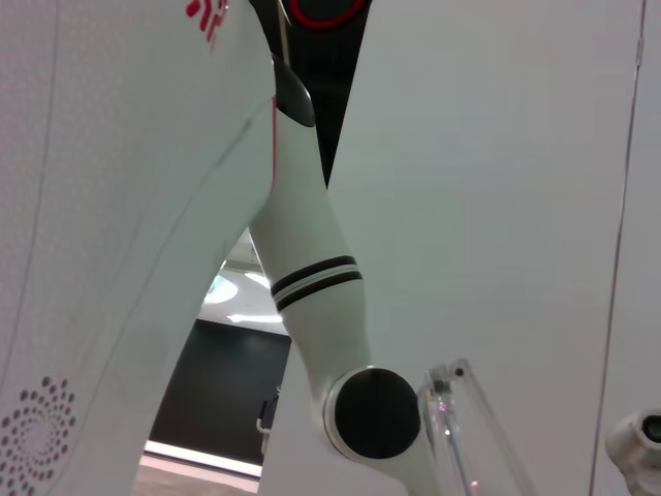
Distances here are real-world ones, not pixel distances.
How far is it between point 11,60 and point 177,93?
73 millimetres

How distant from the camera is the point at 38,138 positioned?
0.18 metres

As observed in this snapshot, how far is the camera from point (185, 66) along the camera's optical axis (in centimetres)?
23.3

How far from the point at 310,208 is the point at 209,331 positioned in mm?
3190

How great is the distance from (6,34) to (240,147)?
17.0 cm

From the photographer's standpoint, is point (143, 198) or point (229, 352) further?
point (229, 352)

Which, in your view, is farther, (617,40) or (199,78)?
(617,40)

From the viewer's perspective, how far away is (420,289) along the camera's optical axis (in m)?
0.77

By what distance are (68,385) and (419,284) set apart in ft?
1.95

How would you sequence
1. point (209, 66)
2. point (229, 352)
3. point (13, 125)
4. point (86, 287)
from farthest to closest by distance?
point (229, 352) → point (209, 66) → point (86, 287) → point (13, 125)

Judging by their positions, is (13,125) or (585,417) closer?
(13,125)

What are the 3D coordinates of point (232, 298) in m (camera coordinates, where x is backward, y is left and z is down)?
(-3.396, 0.569, 0.261)

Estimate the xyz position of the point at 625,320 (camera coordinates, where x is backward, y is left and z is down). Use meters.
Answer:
(-0.725, -0.330, 0.081)

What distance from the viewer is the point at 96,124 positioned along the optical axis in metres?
0.20

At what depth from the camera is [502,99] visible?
82.6 cm

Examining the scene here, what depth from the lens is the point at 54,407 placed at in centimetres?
20.7

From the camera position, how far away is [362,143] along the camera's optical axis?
84.5 cm

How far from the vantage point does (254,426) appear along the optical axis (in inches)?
129.04

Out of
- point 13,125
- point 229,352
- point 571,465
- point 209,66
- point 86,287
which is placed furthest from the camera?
point 229,352

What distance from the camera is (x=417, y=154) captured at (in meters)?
0.83

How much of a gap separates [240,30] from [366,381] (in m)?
0.25

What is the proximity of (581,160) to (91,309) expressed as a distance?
699 millimetres

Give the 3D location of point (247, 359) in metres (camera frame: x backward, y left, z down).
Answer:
(-3.396, 0.489, 0.591)
